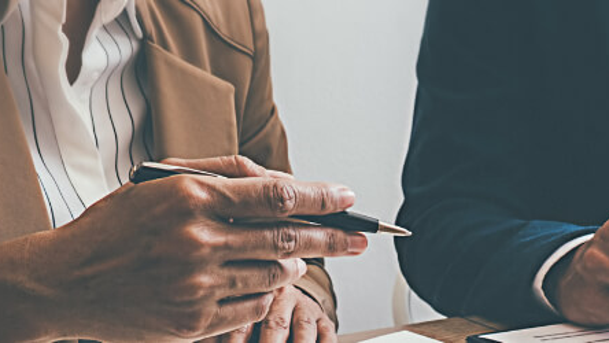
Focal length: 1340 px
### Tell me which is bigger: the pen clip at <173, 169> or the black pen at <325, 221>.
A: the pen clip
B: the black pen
B

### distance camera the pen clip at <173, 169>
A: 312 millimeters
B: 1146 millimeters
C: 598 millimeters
C

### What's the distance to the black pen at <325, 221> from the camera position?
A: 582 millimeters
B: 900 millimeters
A

